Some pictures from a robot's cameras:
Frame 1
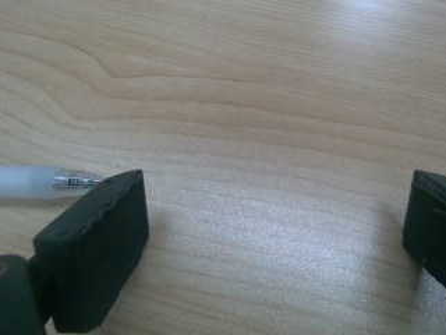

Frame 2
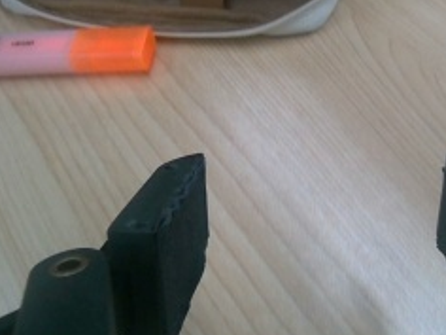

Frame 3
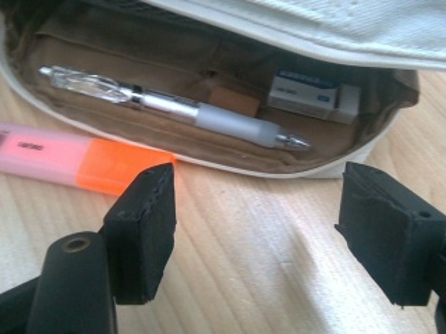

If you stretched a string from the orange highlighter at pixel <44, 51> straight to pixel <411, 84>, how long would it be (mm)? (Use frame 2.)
186 mm
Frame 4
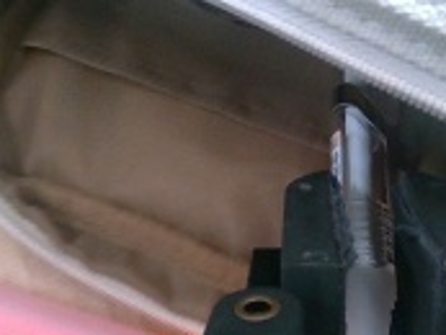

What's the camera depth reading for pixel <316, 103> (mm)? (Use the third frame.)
147 mm
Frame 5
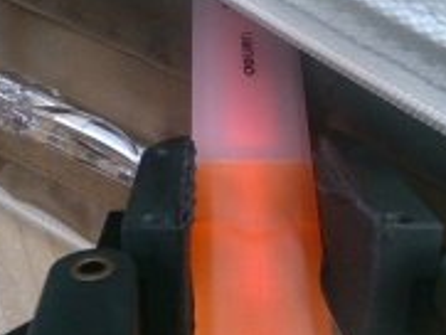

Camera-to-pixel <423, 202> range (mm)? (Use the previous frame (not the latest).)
83 mm
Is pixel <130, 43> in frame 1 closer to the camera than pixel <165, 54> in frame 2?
yep
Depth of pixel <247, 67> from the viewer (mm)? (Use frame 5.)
102 mm
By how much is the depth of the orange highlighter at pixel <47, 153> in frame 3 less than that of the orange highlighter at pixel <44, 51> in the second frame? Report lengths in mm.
80 mm
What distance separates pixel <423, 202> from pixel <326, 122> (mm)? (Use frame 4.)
56 mm
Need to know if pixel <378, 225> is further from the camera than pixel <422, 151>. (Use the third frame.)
nope
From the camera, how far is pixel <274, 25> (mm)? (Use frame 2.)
206 mm
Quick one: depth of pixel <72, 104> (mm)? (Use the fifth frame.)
129 mm
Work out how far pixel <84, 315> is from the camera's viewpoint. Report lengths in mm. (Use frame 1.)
63 mm
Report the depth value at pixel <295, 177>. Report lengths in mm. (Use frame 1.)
109 mm
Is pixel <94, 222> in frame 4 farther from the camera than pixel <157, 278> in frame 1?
yep
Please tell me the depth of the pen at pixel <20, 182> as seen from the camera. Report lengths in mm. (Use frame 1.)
107 mm
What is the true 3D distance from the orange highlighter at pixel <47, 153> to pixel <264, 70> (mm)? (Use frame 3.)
117 mm
